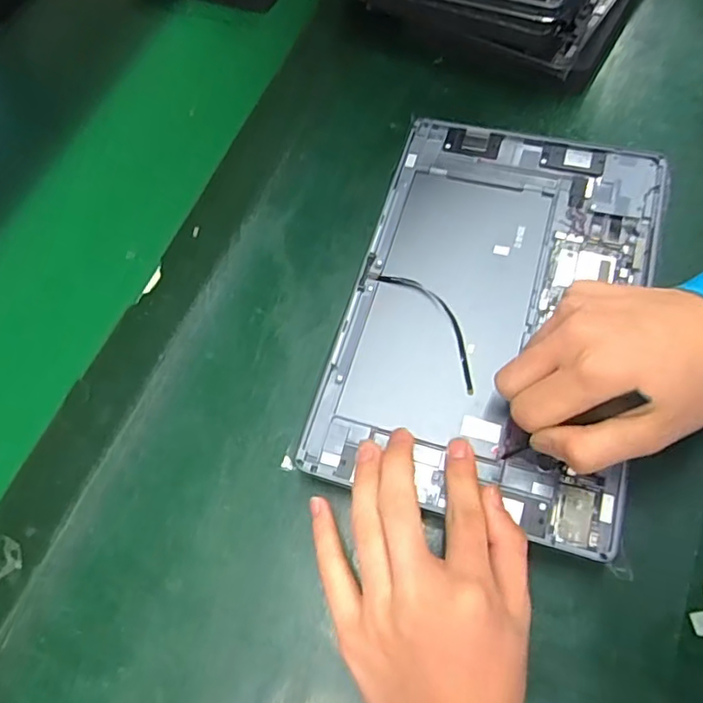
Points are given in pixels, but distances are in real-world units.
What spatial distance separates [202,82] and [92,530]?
367 mm

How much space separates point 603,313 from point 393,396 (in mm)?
118

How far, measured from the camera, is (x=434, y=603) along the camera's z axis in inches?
9.20

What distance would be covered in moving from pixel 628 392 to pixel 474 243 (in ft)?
0.490

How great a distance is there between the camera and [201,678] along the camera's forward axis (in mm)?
290

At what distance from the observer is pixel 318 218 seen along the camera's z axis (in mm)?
404

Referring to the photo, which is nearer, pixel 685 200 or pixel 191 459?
pixel 191 459

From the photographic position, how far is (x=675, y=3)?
44.2 cm

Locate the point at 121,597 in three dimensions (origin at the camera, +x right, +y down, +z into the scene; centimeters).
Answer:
(-12.6, 13.5, 31.0)

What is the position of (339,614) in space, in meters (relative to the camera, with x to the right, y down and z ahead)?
(-0.005, 0.121, 0.261)

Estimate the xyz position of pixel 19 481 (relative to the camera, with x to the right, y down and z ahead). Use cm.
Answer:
(-19.6, 7.7, 33.4)

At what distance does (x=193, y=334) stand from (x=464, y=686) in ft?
0.828

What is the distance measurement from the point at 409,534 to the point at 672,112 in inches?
14.34

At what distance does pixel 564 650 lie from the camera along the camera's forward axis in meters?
0.280

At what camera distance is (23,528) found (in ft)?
1.065

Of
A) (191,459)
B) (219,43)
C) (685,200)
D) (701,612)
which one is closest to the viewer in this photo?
(701,612)

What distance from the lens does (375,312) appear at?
34.2cm

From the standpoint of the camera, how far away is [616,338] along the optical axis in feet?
0.822

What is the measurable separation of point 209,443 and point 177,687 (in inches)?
5.02

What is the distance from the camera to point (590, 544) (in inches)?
10.92

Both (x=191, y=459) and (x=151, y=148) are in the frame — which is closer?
(x=191, y=459)

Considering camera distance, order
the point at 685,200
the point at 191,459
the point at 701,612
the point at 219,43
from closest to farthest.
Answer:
the point at 701,612 → the point at 191,459 → the point at 685,200 → the point at 219,43

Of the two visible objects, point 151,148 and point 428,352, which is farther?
point 151,148
